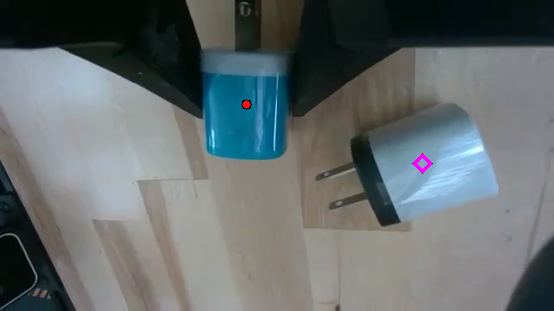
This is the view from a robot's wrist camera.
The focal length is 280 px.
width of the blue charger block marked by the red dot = 2.7 cm.
